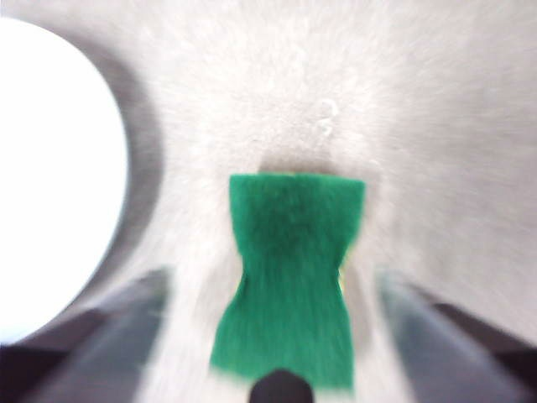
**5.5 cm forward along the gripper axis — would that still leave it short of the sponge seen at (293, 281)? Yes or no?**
no

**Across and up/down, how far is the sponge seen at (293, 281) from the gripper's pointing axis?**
0.9 cm to the right; 2.7 cm down

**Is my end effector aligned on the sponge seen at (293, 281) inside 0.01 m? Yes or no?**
no

